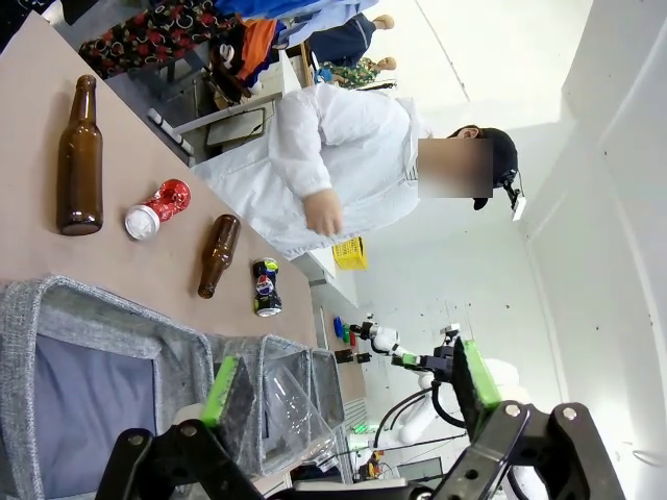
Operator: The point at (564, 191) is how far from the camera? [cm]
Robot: About 265.5 centimetres from the camera.
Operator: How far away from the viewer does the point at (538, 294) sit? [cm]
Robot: About 358.9 centimetres.
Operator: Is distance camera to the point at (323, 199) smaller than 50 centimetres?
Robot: No
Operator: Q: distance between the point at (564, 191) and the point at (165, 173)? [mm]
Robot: Straight line: 3023 millimetres.
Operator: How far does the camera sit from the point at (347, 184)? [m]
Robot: The camera is 0.942 metres from the point at (347, 184).
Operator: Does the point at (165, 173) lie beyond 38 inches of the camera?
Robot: No
